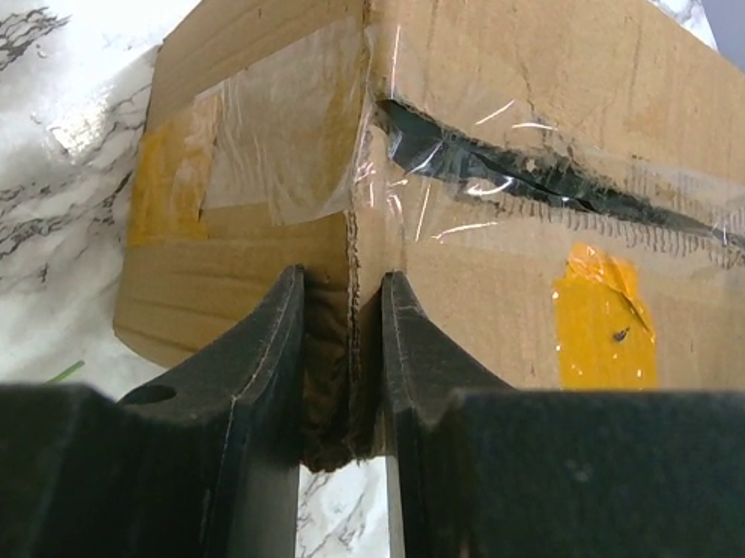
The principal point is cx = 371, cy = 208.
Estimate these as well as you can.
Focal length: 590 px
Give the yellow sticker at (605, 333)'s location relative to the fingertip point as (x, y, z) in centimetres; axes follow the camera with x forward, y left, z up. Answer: (3.8, -8.1, -2.1)
